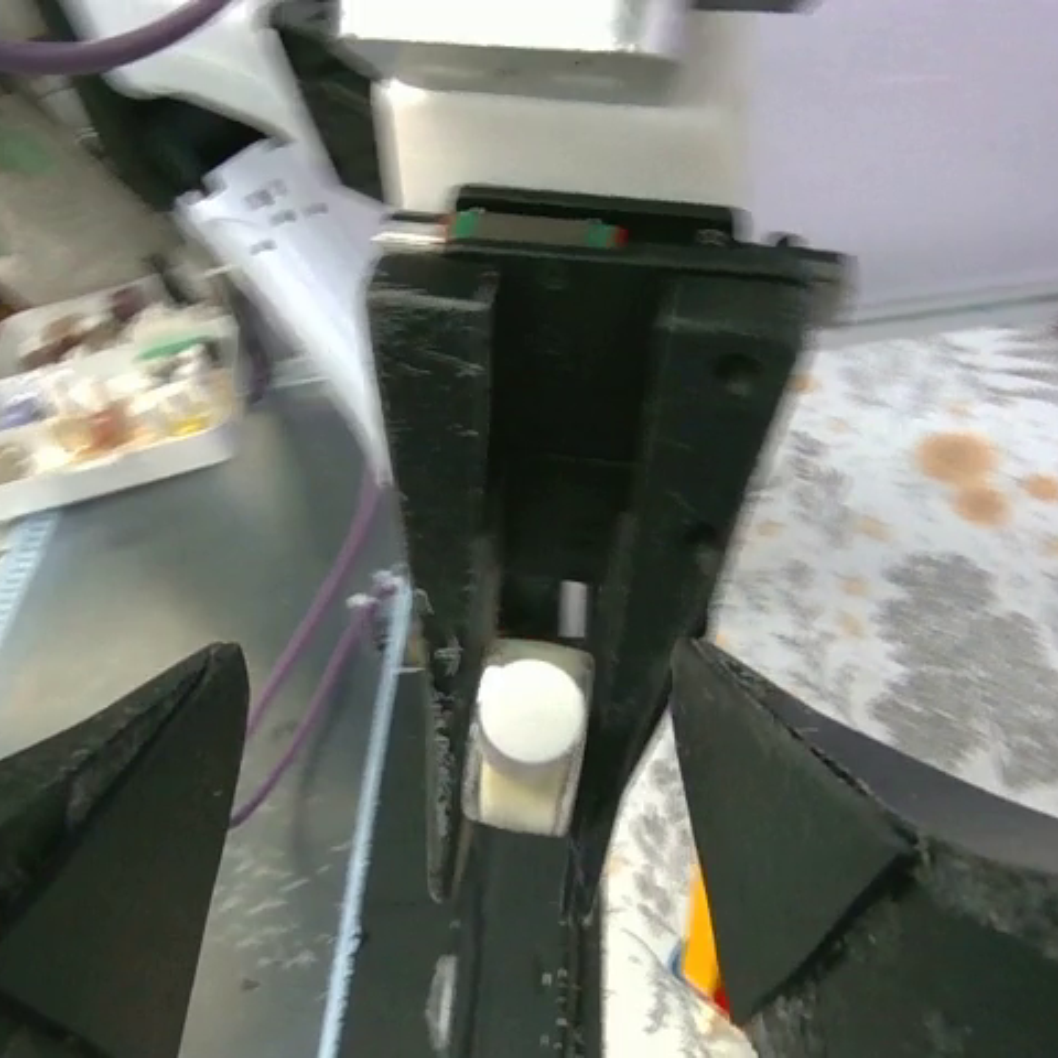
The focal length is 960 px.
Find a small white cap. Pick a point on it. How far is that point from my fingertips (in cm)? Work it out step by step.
Where the fingertips would meet: pixel (455, 657), depth: about 14.9 cm
Small white cap: pixel (532, 710), depth: about 14.4 cm
Ahead = object depth - fingertip depth = 14.4 - 14.9 = -0.5 cm
Right of the fingertips: about 1.2 cm
Down from the fingertips: about 0.7 cm
Straight-line distance = sqrt(ahead^2 + right^2 + down^2) = sqrt((-0.5)^2 + 1.2^2 + 0.7^2) = 1.5 cm
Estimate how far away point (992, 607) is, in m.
0.550
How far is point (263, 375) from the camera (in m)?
0.867
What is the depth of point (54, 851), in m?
0.079
